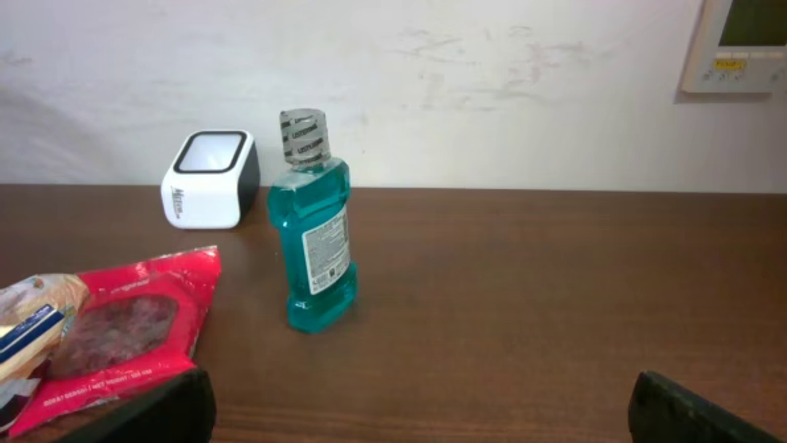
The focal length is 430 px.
### How far from the camera would you say the blue bottle at <310, 191> is?
A) 0.620 m
B) 0.301 m
B

### How much lateral travel brings the tool tip in line with the blue bottle at <310, 191>?
A) right 0.078 m
B) left 0.078 m
B

